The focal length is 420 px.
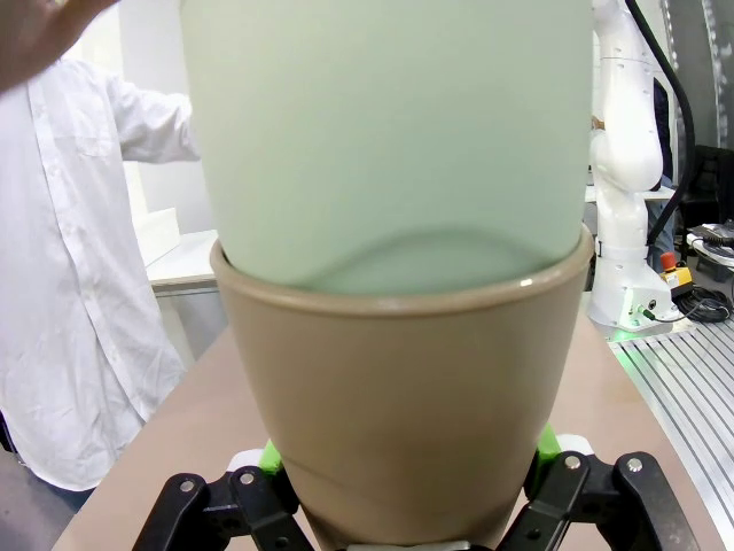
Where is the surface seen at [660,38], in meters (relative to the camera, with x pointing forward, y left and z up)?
(2.545, -2.583, 2.155)

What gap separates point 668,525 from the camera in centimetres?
6.0

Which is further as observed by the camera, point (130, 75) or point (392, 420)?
point (130, 75)

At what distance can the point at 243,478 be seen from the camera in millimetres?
97

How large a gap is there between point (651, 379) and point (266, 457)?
2.413 ft

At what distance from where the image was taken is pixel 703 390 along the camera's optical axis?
20.75 inches

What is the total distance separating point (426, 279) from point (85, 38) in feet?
7.224

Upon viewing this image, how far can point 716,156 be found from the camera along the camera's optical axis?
2.026m

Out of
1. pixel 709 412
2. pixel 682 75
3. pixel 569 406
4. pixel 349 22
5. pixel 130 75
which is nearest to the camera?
pixel 349 22

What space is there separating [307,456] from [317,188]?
0.052 metres

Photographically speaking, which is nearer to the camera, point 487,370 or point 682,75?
point 487,370

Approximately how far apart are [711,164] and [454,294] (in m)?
3.176

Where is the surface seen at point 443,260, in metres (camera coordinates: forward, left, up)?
(0.056, -0.010, 0.003)

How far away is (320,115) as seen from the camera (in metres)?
0.048

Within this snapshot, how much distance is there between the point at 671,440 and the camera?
46.2 cm

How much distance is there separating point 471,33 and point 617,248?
838 mm

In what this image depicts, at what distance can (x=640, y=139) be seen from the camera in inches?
23.11

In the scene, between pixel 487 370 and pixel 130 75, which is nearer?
pixel 487 370

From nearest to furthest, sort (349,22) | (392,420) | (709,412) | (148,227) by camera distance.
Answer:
1. (349,22)
2. (392,420)
3. (709,412)
4. (148,227)

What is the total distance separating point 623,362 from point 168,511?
0.794m

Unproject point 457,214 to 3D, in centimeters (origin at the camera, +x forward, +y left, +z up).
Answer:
(5.4, -1.2, 0.9)

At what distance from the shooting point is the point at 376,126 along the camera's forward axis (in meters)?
0.048

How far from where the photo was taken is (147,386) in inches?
22.40
